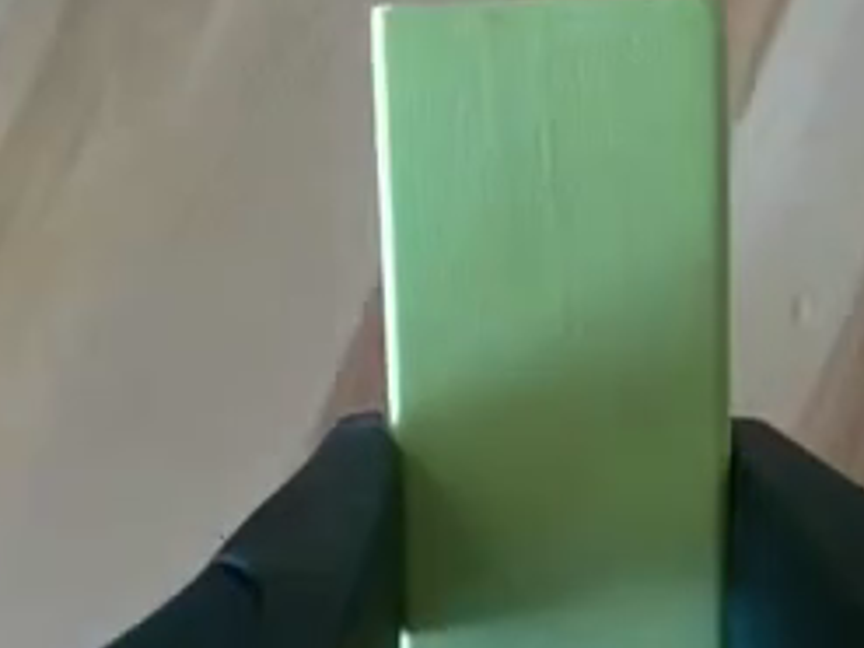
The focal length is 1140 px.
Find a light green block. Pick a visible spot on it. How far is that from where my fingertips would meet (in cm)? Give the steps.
Where the fingertips would meet: at (560, 482), depth ≈ 11.0 cm
Light green block: at (554, 110), depth ≈ 9.3 cm
Ahead = object depth − fingertip depth = 9.3 − 11.0 = -1.7 cm
Right of the fingertips ≈ -0.2 cm
Down from the fingertips ≈ -3.3 cm
Total distance = √(ahead² + right² + down²) = √((-1.7)² + (-0.2)² + (-3.3)²) = 3.7 cm
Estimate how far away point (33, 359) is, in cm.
18.8
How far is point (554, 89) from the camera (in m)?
0.093
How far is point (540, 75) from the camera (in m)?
0.093
